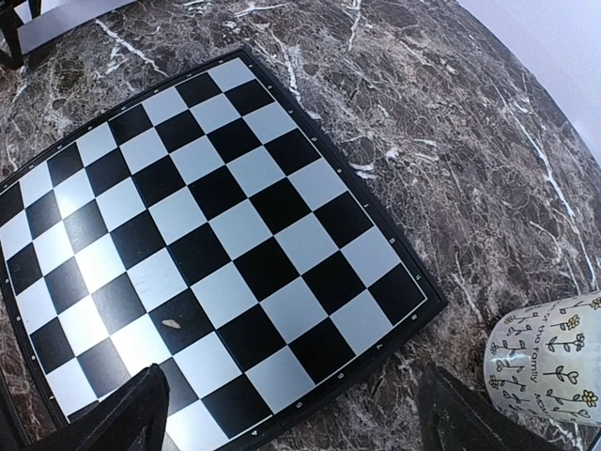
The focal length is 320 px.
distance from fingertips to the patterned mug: 16.6cm.
